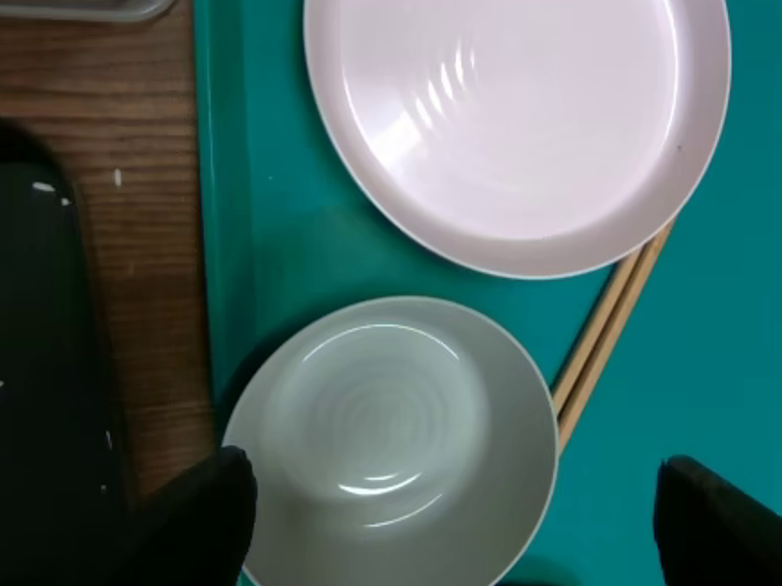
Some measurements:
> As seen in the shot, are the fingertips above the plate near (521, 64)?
No
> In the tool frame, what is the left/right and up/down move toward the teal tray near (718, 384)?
Right: 13.4 centimeters, then down: 11.1 centimeters
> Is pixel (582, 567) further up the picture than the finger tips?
No
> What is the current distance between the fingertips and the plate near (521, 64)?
Around 19.9 centimeters
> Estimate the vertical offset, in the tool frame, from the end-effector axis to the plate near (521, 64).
Up: 4.2 centimeters
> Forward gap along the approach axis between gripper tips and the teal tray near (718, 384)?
Around 17.3 centimeters
